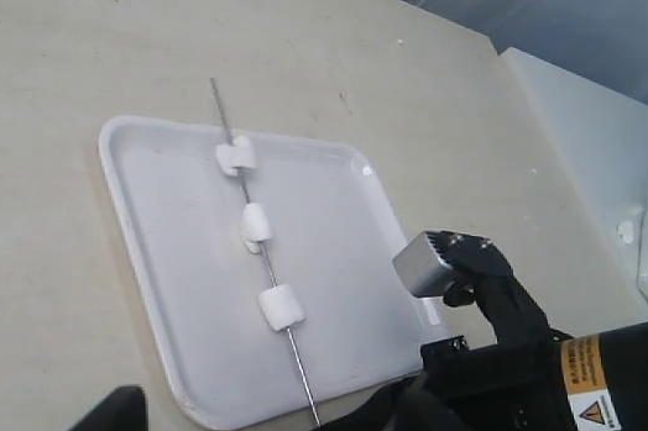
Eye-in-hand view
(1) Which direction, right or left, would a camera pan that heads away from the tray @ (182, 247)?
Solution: right
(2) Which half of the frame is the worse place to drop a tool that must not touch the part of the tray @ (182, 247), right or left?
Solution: left
